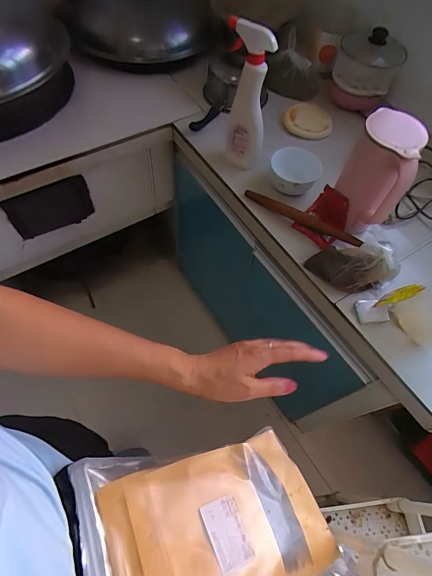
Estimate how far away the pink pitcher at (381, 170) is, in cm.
62.4
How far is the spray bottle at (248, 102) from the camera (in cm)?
67.3
